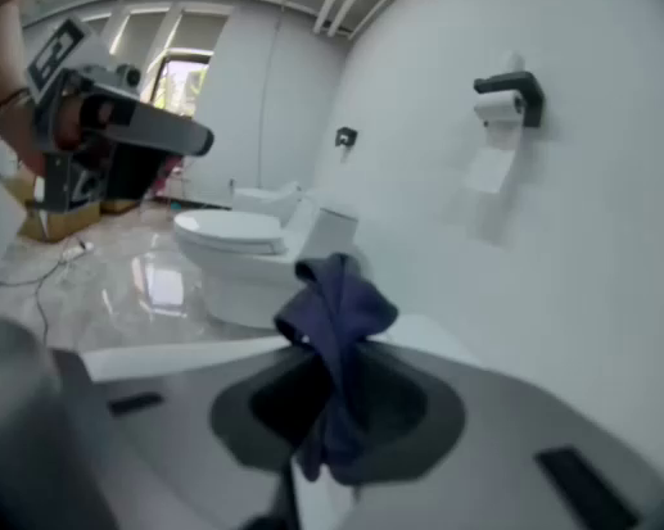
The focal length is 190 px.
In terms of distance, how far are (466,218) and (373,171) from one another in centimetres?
61.6

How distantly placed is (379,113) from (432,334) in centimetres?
113.3

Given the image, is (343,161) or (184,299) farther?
(343,161)

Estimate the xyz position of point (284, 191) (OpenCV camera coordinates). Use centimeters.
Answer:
(-42.2, -63.9, 160.5)

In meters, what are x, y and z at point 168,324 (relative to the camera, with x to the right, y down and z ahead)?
(-0.690, 0.262, 0.678)

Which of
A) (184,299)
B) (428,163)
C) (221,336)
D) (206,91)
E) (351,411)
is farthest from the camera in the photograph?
(206,91)

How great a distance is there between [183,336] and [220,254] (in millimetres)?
391

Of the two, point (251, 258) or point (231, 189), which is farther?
point (231, 189)

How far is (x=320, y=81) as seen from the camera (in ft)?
5.512

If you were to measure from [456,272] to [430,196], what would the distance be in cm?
26.4

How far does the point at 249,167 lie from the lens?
1.959 meters

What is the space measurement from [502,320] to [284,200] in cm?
156.3

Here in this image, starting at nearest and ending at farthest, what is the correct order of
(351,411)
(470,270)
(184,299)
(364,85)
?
1. (351,411)
2. (470,270)
3. (184,299)
4. (364,85)

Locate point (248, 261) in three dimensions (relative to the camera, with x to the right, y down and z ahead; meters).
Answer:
(-0.298, -0.011, 0.664)

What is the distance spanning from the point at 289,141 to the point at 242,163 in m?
0.599

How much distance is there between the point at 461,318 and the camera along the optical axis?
17.41 inches

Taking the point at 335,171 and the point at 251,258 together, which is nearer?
the point at 251,258

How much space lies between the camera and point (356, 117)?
3.860 feet

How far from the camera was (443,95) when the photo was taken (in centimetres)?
48.0

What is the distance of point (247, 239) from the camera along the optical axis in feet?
2.086

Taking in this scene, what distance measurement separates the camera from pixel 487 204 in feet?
1.269

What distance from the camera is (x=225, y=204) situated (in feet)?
6.751

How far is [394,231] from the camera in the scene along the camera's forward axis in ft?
2.401
